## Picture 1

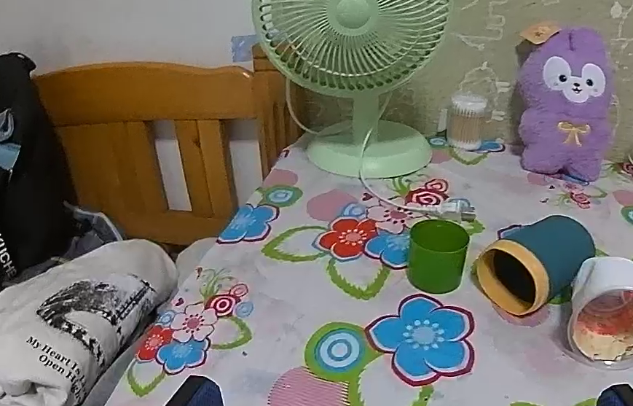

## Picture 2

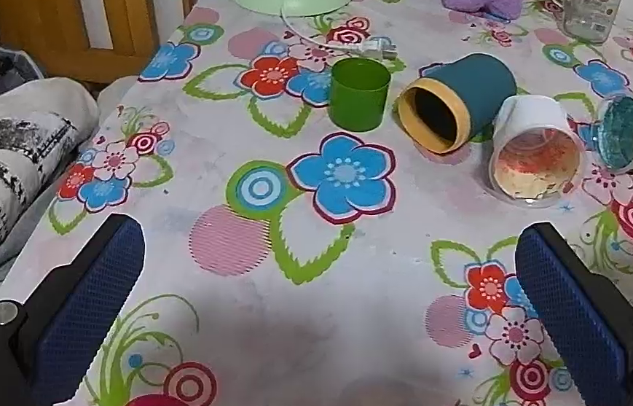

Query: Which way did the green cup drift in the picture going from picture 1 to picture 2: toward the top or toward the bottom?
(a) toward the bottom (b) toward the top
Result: (b)
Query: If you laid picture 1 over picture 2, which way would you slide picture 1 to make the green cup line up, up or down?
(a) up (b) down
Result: (a)
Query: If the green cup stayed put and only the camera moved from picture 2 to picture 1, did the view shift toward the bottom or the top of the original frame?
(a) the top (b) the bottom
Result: (a)
